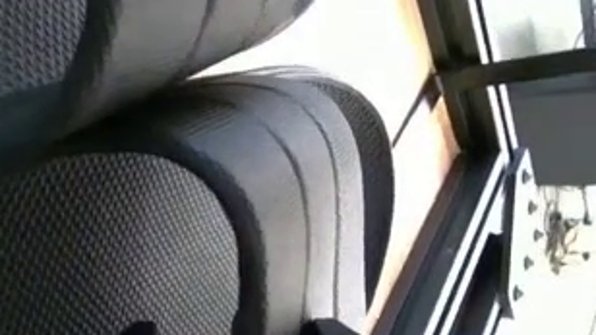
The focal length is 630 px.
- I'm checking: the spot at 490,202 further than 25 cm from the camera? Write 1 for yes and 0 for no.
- 1
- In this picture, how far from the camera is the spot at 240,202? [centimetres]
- 8.6 cm
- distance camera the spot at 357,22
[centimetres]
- 25.7 cm
